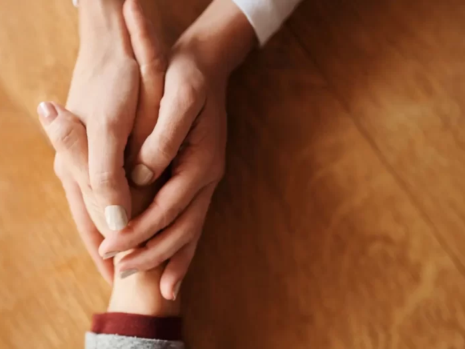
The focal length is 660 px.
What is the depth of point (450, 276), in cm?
55.5
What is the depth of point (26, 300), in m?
0.580
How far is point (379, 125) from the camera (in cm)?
58.9
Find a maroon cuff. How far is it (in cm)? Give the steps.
Pixel: (138, 326)
Endpoints: (92, 322), (180, 329)
Apparent size = √((180 − 92)² + (329 − 322)²) = 88 px
True size ≈ 7.3 cm
Distance = focal length × true size / apparent size = 660 × 7.3 / 88 = 54.8 cm
